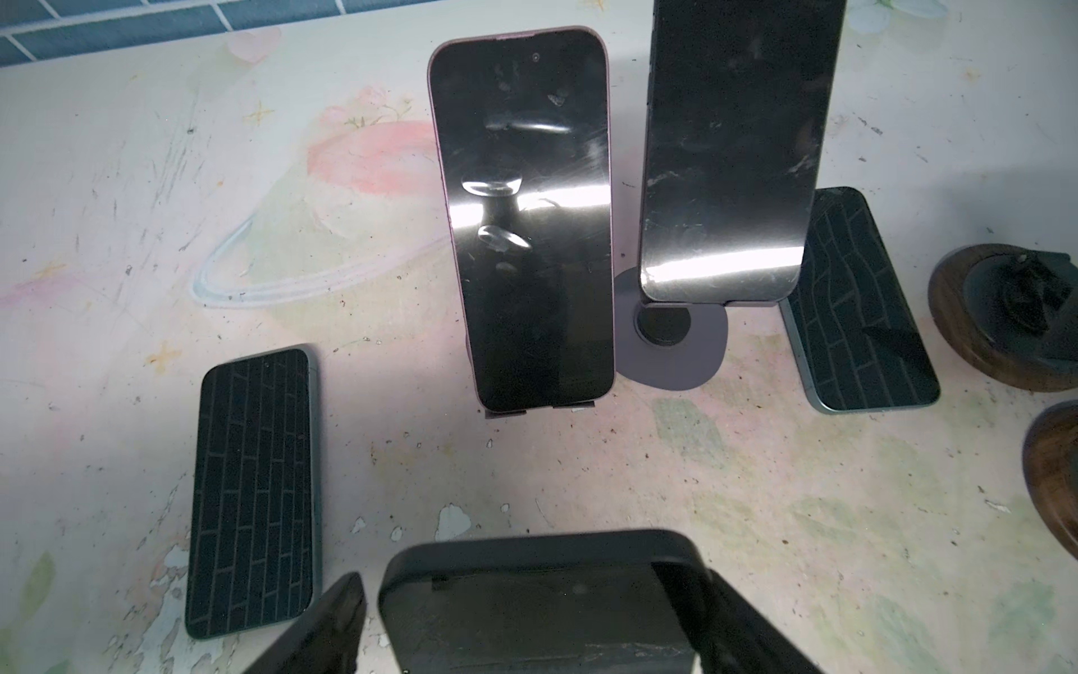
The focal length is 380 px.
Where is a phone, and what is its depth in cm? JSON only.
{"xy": [518, 90], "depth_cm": 14.9}
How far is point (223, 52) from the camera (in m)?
0.372
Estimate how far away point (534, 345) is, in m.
0.181
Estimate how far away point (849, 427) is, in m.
0.222
